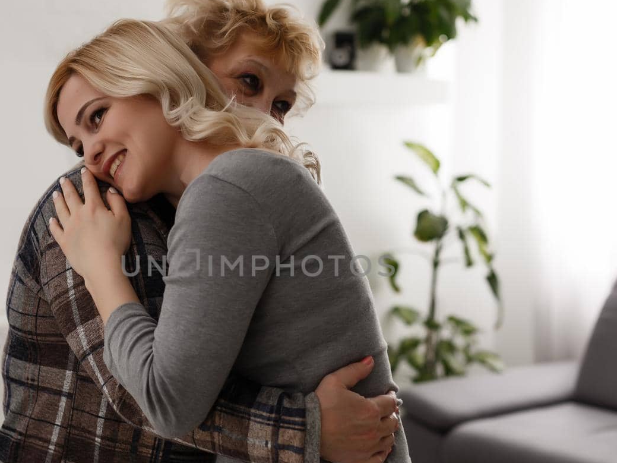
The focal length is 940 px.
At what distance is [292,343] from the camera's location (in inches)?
45.5

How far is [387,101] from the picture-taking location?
411cm

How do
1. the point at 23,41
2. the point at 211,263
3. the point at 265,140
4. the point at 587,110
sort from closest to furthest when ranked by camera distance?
1. the point at 211,263
2. the point at 265,140
3. the point at 23,41
4. the point at 587,110

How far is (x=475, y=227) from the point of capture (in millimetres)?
4168

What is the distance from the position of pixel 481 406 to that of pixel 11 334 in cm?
234

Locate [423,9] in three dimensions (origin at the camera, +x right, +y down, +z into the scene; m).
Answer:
(0.49, -0.95, 4.08)

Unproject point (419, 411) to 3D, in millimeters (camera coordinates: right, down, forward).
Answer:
(398, 646, 3363)

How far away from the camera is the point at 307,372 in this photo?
117 cm

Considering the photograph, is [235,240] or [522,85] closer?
[235,240]

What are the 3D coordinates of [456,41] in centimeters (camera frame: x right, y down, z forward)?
(73, -94, 472)

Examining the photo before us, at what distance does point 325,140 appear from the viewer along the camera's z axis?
421 centimetres

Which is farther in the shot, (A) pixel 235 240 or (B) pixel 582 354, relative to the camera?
(B) pixel 582 354

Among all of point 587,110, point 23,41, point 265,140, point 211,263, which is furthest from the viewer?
point 587,110

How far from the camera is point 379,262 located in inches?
171

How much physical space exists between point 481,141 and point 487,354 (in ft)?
3.78

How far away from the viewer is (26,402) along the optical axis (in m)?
1.33

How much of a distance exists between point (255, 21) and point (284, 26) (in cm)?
7

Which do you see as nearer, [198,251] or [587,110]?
[198,251]

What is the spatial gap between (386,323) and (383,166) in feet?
2.44

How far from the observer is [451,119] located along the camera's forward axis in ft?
15.7

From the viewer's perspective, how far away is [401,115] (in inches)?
179

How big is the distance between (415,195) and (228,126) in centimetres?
346

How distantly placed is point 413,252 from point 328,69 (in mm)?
1043
